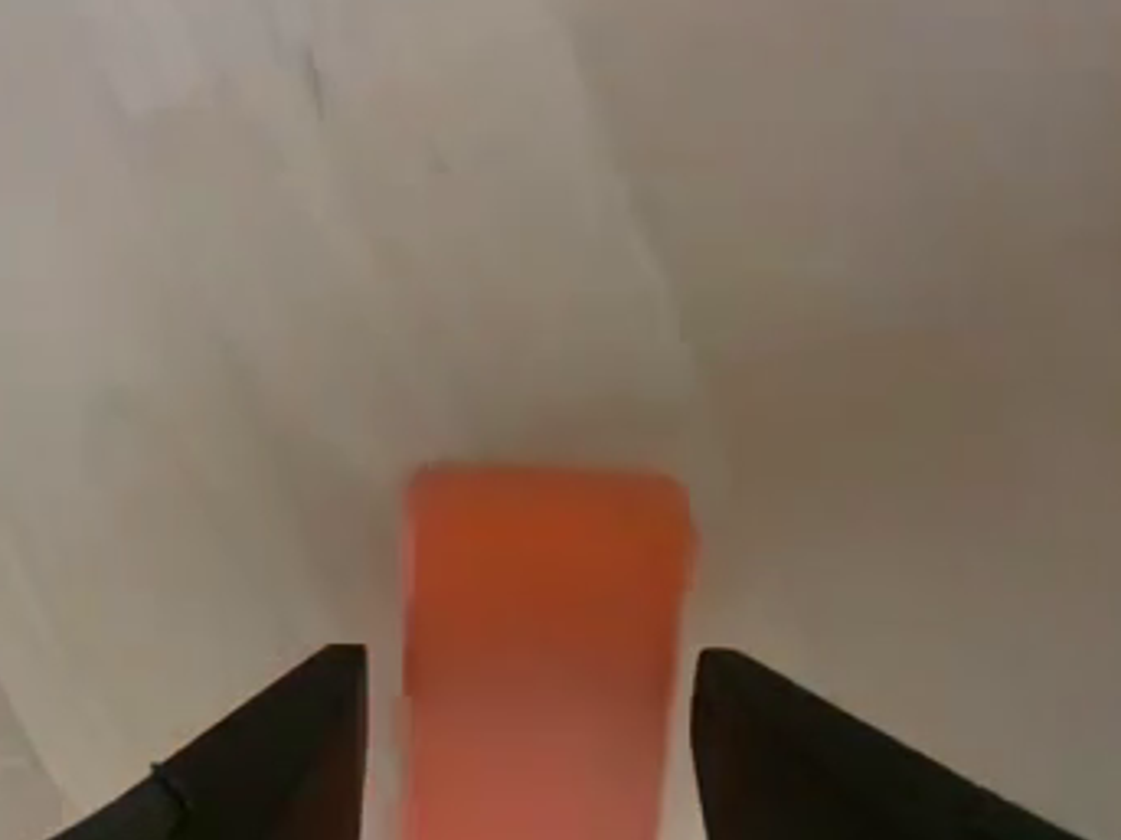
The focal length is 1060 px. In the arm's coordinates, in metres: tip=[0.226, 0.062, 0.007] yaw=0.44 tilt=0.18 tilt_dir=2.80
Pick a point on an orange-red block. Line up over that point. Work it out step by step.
Orange-red block: pixel (540, 727)
Spot straight below the gripper: (540, 663)
Gap right in the picture ≈ 0.000 m
Gap up in the picture ≈ -0.008 m
Picture right, in the arm's axes = (cos(yaw), sin(yaw)) = (cos(0.44), sin(0.44)) = (0.905, 0.426)
Picture up, in the arm's axes = (-sin(yaw), cos(yaw)) = (-0.426, 0.905)
Move = gap right · picture right + gap up · picture up = 0.000 · (0.905, 0.426) + (-0.008) · (-0.426, 0.905) = (0.003, -0.007) m
Target = tip + move = (0.226, 0.062) + (0.003, -0.007) = (0.229, 0.055) m
Distance to move = √(0.003² + (-0.007)²) = 0.008 m
Lined up already (within 0.02 m)? 0.008 < 0.02, so yes
